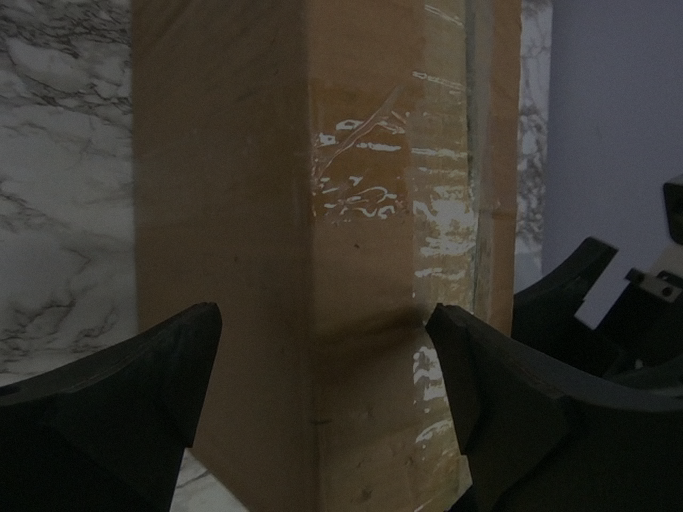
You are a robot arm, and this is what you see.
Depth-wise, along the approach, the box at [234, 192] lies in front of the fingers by 4 centimetres.
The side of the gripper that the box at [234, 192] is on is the left.
